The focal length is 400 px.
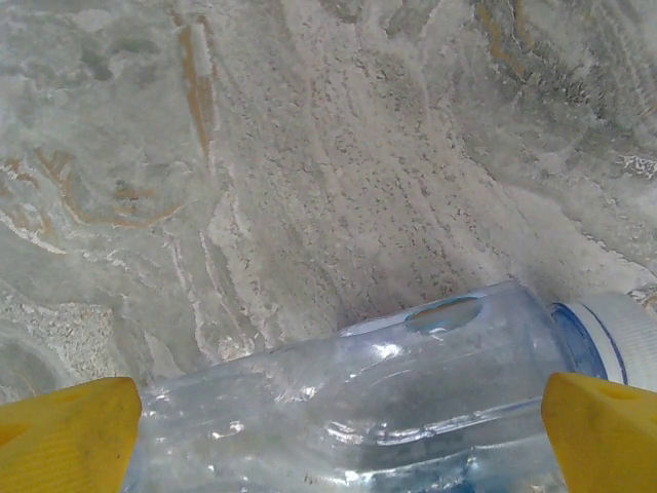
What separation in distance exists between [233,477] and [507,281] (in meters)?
0.135

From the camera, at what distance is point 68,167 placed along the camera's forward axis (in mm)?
163

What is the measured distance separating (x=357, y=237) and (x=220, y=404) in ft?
0.287

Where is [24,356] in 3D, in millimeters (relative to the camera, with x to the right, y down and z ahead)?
(-135, 48, 173)

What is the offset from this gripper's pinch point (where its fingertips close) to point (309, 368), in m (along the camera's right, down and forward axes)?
(-0.011, 0.013, 0.066)

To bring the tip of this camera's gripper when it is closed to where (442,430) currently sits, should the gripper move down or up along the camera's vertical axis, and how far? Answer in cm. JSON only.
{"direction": "down", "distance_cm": 3.5}

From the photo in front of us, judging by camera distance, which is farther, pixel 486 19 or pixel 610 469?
pixel 486 19

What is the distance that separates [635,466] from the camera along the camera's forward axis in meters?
0.065

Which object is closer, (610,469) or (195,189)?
(610,469)

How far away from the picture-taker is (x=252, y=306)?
0.162m

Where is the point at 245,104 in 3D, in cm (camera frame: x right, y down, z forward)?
(-3.4, -5.5, 15.4)

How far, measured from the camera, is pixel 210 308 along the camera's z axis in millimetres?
163

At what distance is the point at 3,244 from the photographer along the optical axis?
169 mm

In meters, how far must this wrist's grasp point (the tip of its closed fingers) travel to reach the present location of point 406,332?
0.066

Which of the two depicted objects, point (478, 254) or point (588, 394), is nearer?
point (588, 394)

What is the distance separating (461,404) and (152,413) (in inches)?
4.94

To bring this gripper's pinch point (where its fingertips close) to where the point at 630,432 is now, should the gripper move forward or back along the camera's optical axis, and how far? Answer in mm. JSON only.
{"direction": "back", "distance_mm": 27}

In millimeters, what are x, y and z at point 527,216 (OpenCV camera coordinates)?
(72, -11, 149)

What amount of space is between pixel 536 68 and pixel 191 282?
0.154 m

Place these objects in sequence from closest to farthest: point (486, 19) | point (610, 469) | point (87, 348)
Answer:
1. point (610, 469)
2. point (486, 19)
3. point (87, 348)

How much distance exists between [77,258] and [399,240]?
133mm

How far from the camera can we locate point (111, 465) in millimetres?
84

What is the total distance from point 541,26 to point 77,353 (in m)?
0.224

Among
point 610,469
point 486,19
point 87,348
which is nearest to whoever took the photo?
point 610,469

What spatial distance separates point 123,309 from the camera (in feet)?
0.548

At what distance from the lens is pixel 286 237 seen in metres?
0.158

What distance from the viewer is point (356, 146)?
0.498ft
